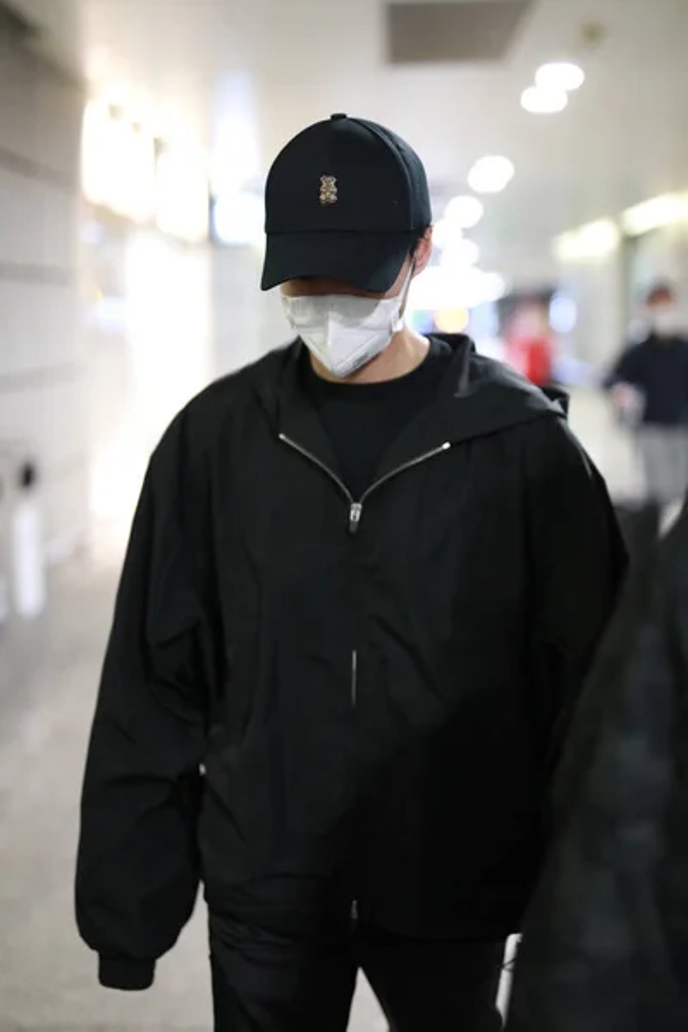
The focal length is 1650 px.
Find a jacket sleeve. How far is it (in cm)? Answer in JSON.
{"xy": [148, 747], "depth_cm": 188.8}
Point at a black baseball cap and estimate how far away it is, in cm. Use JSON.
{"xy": [344, 205], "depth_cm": 174.9}
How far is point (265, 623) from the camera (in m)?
1.82
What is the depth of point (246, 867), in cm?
184.3
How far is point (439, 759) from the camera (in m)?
1.82
